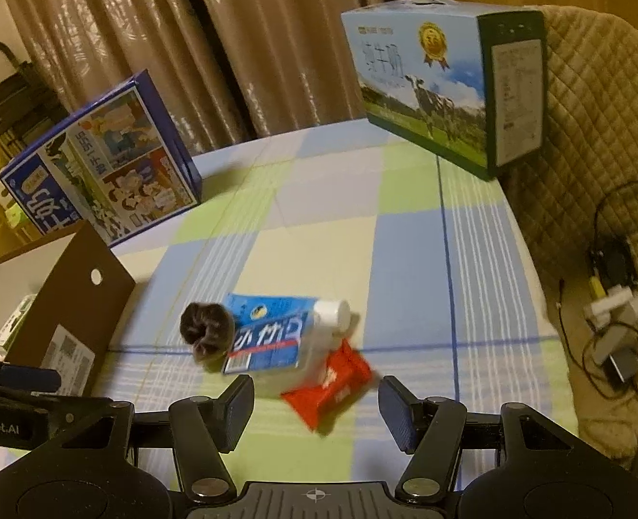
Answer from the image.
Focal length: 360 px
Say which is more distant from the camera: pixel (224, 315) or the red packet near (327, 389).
It would be pixel (224, 315).
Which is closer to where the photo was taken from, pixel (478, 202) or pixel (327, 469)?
Going with pixel (327, 469).
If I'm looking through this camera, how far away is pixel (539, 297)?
It's about 273 millimeters away.
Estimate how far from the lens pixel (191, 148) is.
It's roughly 1714 millimeters from the lens.
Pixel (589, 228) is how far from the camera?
It's 564 millimeters away.
